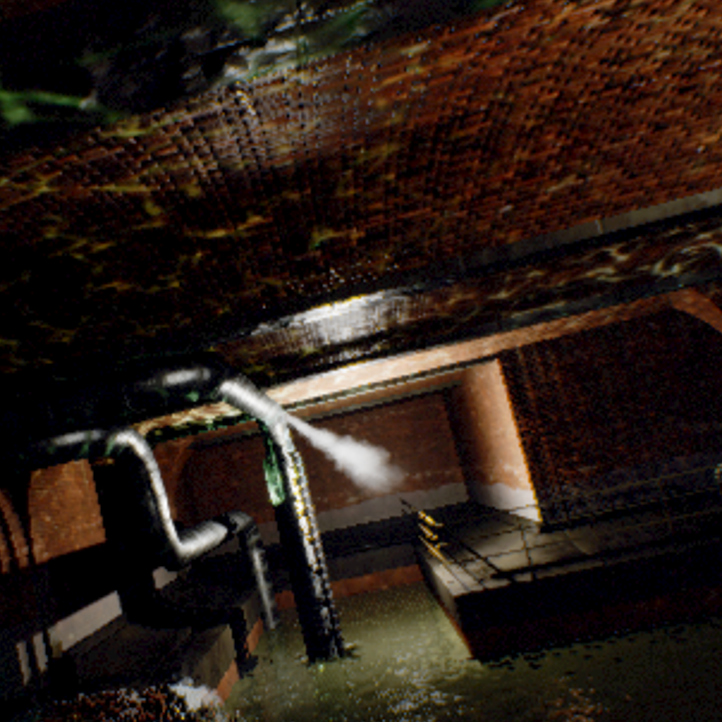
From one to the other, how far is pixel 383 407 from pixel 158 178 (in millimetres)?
22798

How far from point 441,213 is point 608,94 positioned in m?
1.56

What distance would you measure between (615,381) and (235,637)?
32.3 feet

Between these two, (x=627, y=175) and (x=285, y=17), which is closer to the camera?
(x=285, y=17)

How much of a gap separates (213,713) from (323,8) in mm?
13188

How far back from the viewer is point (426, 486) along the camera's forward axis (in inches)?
1058

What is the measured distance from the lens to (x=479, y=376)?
19.8m

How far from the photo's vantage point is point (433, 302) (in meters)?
11.1

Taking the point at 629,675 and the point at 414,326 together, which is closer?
the point at 414,326

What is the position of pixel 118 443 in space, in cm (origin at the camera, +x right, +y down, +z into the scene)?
(-352, 120, 1056)

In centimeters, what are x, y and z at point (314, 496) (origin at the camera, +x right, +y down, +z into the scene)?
(-176, 480, 2674)

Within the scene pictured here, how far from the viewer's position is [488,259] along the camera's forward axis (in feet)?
24.6

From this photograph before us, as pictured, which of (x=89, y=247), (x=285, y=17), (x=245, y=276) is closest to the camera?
(x=285, y=17)

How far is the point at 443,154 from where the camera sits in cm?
573

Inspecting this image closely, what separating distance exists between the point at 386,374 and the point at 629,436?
5.20 metres

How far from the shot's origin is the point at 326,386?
662 inches

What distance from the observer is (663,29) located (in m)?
4.81

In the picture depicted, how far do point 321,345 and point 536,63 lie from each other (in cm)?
724

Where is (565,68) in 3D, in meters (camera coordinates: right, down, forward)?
(1.15, -1.71, 4.94)

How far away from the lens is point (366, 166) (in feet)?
18.2

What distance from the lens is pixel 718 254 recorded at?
40.2ft

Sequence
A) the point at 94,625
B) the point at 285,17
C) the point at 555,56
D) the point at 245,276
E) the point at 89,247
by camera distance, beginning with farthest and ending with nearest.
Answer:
the point at 94,625 > the point at 245,276 > the point at 89,247 > the point at 555,56 > the point at 285,17

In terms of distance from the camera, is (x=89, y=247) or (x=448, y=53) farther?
(x=89, y=247)
